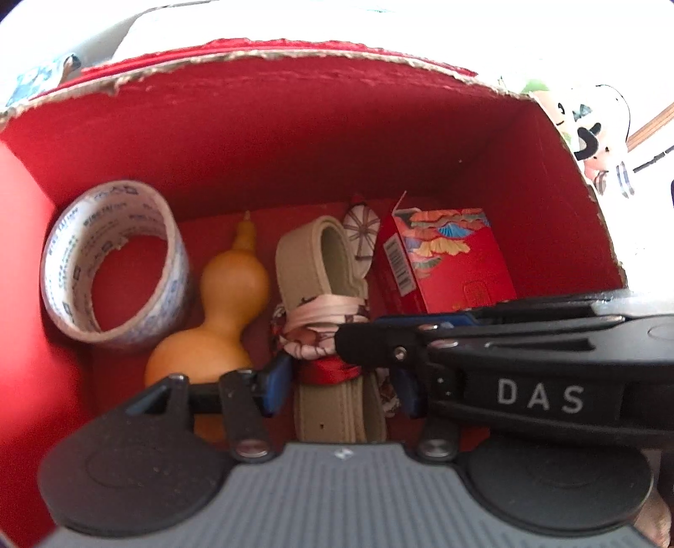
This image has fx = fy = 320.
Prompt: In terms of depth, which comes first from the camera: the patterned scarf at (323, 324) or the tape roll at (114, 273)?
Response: the patterned scarf

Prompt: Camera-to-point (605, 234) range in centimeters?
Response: 12.7 cm

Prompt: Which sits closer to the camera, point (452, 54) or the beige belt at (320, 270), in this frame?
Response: the beige belt at (320, 270)

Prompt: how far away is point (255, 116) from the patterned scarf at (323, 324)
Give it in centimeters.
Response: 9.9 cm

